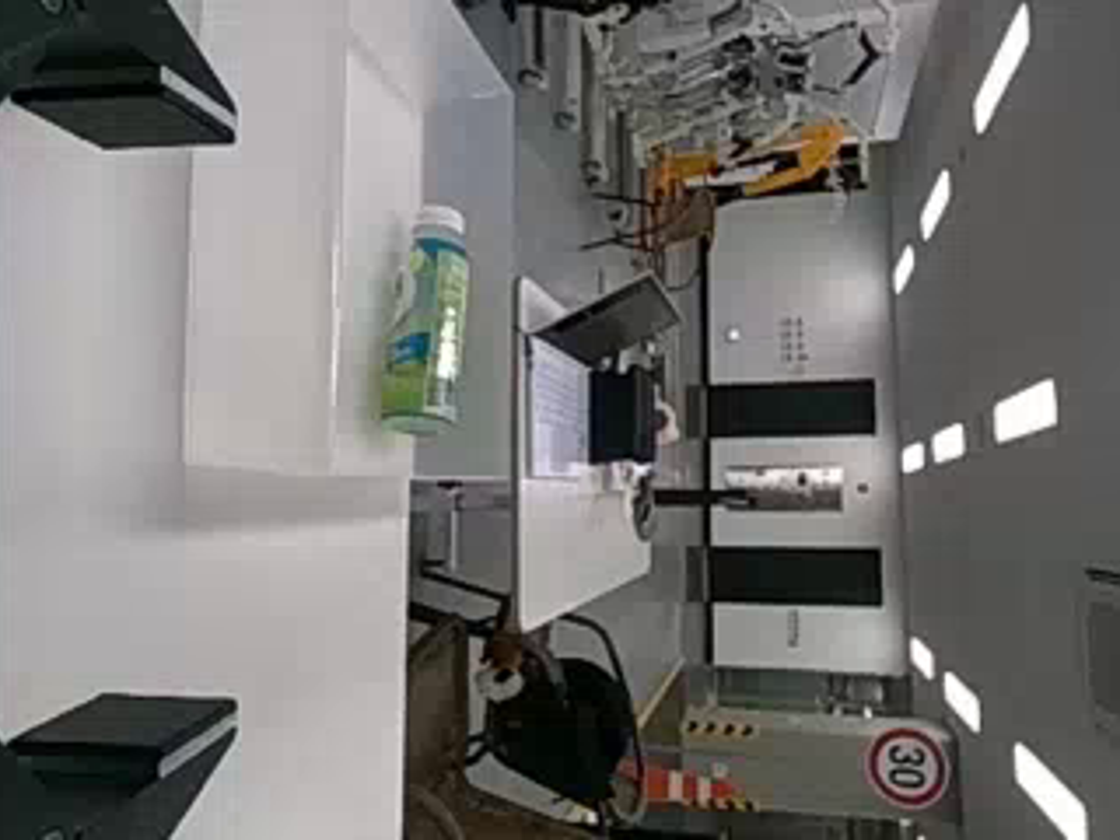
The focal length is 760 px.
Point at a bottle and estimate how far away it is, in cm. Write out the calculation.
Pixel: (425, 344)
Edges: (396, 318), (462, 324)
Apparent size = √((462 − 396)² + (324 − 318)²) = 66 px
Physical size ≈ 5.1 cm
Depth = focal length × physical size / apparent size = 760 × 5.1 / 66 = 58.7 cm
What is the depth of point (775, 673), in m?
7.395
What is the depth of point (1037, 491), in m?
4.377
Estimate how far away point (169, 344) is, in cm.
38.8
